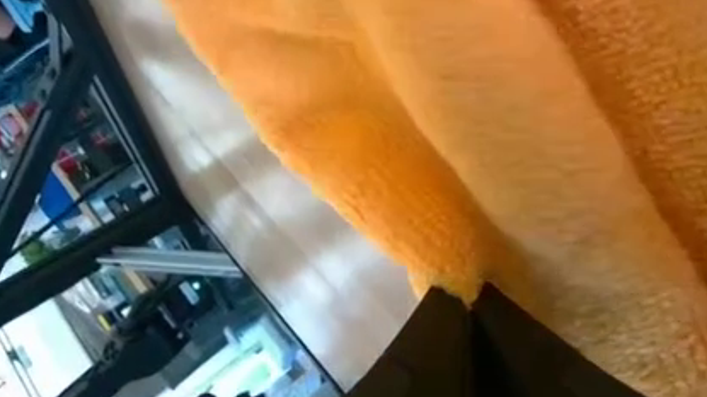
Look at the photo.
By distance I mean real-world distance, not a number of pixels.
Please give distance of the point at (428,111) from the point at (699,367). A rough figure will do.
approx. 6 cm
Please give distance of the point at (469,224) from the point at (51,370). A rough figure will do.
approx. 308 cm
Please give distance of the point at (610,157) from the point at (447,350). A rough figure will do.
approx. 4 cm
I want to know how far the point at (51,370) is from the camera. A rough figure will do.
approx. 271 cm
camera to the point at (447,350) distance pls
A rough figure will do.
approx. 7 cm
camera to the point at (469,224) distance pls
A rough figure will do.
approx. 10 cm
